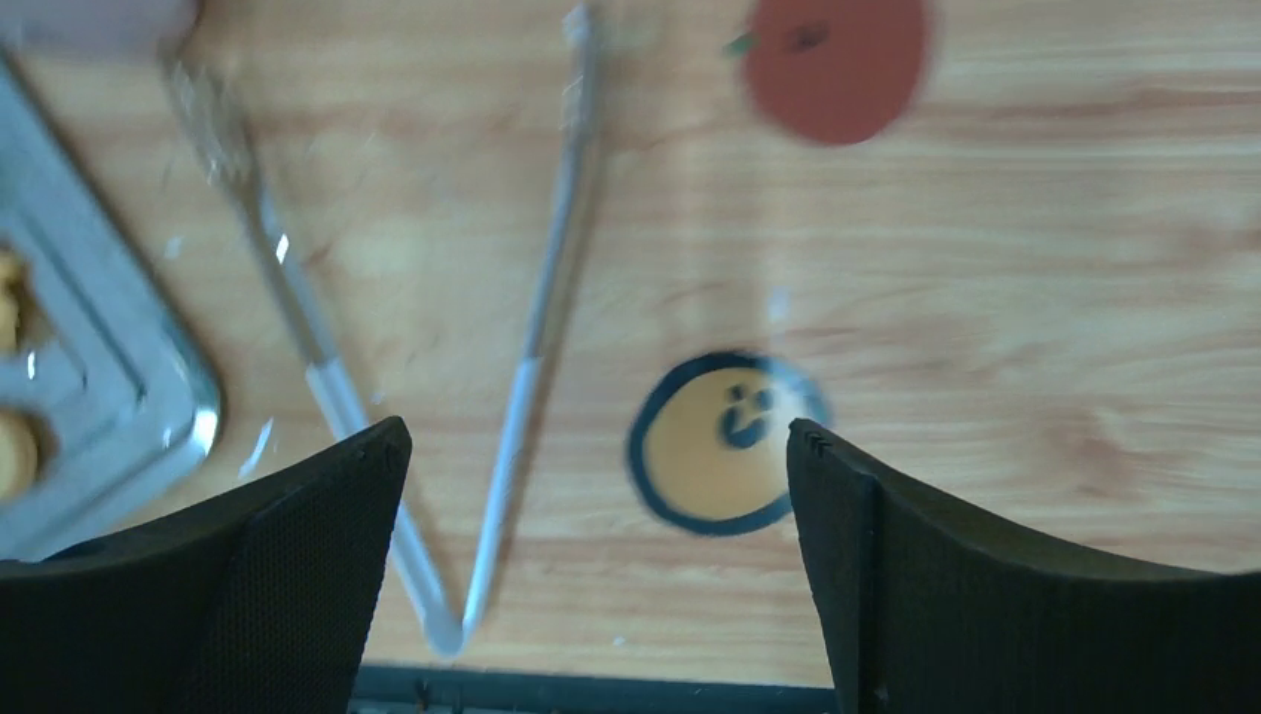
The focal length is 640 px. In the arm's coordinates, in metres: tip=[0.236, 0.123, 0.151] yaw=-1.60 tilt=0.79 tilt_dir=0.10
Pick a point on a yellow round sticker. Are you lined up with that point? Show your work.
Yellow round sticker: at (707, 439)
Where the gripper would land, going straight down: (652, 371)
Offset right in the image ~ 0.025 m
Offset up in the image ~ -0.030 m
Image right, in the arm's axes = (cos(yaw), sin(yaw)) = (cos(-1.60), sin(-1.60)) = (-0.029, -1.000)
Image up, in the arm's axes = (-sin(yaw), cos(yaw)) = (1.000, -0.029)
Move = offset right * image right + offset up * image up = 0.025 * (-0.029, -1.000) + (-0.030) * (1.000, -0.029) = (-0.031, -0.024) m
Goal = tip + move = (0.236, 0.123) + (-0.031, -0.024) = (0.205, 0.099) m
Distance to move = sqrt((-0.031)**2 + (-0.024)**2) = 0.039 m
Lined up (within 0.02 m)? 0.039 >= 0.02, so no
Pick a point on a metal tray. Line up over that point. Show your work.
Metal tray: at (112, 383)
Where the gripper would land, going straight down: (652, 371)
Offset right in the image ~ -0.275 m
Offset up in the image ~ -0.010 m
Image right, in the arm's axes = (cos(yaw), sin(yaw)) = (cos(-1.60), sin(-1.60)) = (-0.029, -1.000)
Image up, in the arm's axes = (-sin(yaw), cos(yaw)) = (1.000, -0.029)
Move = offset right * image right + offset up * image up = -0.275 * (-0.029, -1.000) + (-0.010) * (1.000, -0.029) = (-0.002, 0.275) m
Goal = tip + move = (0.236, 0.123) + (-0.002, 0.275) = (0.234, 0.398) m
Distance to move = sqrt((-0.002)**2 + 0.275**2) = 0.275 m
Lined up before the move (within 0.02 m)? 0.275 >= 0.02, so no
